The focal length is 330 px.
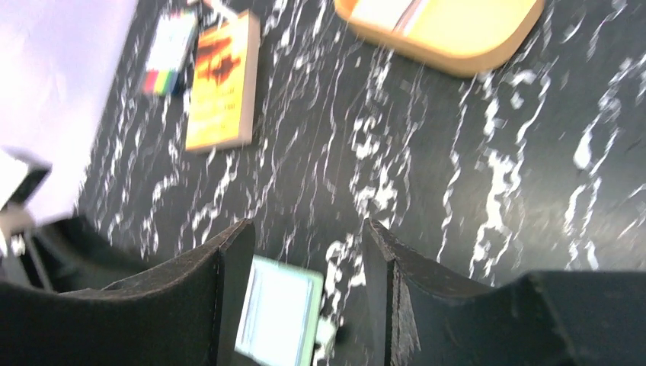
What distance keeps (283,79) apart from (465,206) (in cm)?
26.7

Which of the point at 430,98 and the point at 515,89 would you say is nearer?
the point at 515,89

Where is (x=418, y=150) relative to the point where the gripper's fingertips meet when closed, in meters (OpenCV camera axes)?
(0.098, -0.052, 0.164)

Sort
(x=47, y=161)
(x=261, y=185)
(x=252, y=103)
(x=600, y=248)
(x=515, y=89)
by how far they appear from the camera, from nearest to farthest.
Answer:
(x=600, y=248) → (x=515, y=89) → (x=261, y=185) → (x=252, y=103) → (x=47, y=161)

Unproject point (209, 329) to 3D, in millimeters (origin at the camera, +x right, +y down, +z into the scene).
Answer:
(-30, 37, 86)

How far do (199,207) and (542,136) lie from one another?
1.311ft

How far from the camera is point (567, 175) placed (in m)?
0.251

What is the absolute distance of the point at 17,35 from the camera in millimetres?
555

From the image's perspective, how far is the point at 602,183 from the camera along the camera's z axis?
0.787 feet

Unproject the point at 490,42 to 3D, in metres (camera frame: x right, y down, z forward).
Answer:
(0.148, -0.128, 0.292)

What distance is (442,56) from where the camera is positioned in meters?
0.281

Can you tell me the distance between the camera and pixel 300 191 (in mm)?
373

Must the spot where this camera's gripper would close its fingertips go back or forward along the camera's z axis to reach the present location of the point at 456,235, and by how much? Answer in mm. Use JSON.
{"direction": "forward", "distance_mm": 134}

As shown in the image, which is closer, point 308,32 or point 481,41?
point 481,41

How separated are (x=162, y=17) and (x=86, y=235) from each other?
1.487ft

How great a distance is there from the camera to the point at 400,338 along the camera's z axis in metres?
0.075

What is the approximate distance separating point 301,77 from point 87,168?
1.623 ft

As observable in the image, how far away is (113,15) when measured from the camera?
2.194ft

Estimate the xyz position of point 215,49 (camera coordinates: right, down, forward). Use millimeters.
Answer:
(-153, -193, 466)

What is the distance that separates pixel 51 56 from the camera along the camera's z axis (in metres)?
0.597

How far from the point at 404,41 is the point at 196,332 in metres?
0.296

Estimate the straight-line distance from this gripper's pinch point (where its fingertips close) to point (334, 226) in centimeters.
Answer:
19.6

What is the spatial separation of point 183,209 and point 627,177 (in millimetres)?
478

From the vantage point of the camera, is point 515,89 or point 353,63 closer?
point 515,89

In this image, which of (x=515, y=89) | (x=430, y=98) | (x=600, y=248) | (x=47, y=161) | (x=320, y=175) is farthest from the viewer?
(x=47, y=161)

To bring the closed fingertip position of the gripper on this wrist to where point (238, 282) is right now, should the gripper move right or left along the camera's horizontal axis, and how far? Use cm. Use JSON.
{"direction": "left", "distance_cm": 2.2}

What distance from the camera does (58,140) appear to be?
631 millimetres
